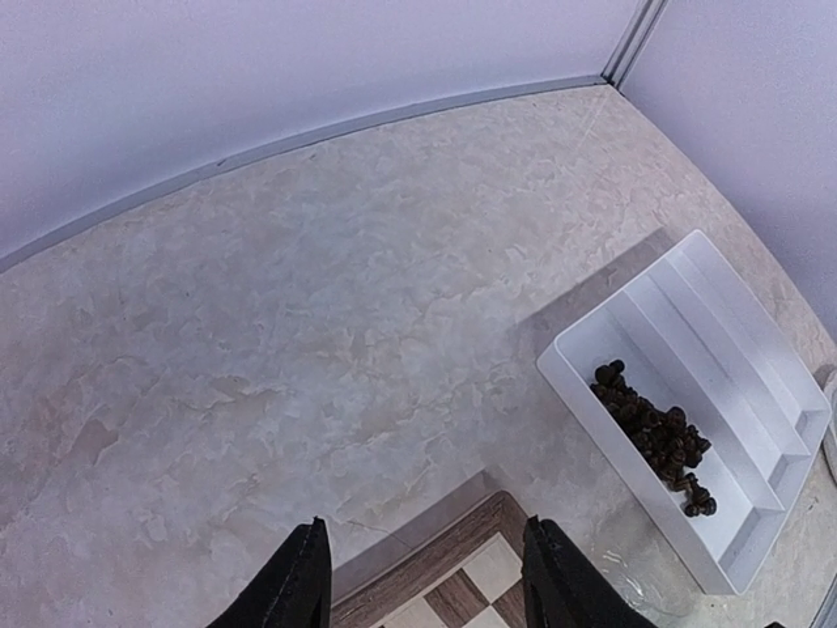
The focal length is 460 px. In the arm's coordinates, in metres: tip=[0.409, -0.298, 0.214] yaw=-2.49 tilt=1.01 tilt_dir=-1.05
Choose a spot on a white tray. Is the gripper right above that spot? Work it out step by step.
White tray: at (701, 347)
Going straight down, the gripper lands at: (361, 558)
Error right in the image ≈ 0.323 m
Error up in the image ≈ 0.170 m
Image right, in the arm's axes = (cos(yaw), sin(yaw)) = (cos(-2.49), sin(-2.49)) = (-0.795, -0.606)
Image up, in the arm's axes = (-sin(yaw), cos(yaw)) = (0.606, -0.795)
Move = error right · image right + error up · image up = 0.323 · (-0.795, -0.606) + 0.170 · (0.606, -0.795) = (-0.154, -0.331) m
New position = tip + move = (0.409, -0.298) + (-0.154, -0.331) = (0.255, -0.629) m
Distance to move = √((-0.154)² + (-0.331)²) = 0.365 m
Lined up (within 0.02 m)? 0.365 ≥ 0.02, so no
